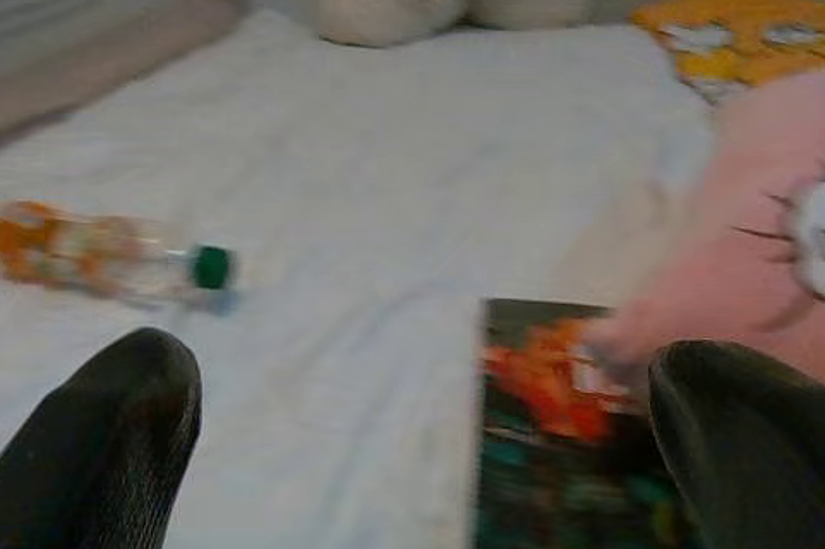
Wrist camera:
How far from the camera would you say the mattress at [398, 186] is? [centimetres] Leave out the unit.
64.1
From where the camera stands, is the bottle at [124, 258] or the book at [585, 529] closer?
book
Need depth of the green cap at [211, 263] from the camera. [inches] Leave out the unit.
18.4
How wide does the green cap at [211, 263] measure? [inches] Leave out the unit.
1.1
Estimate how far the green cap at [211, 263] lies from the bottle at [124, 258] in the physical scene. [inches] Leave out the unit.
3.1
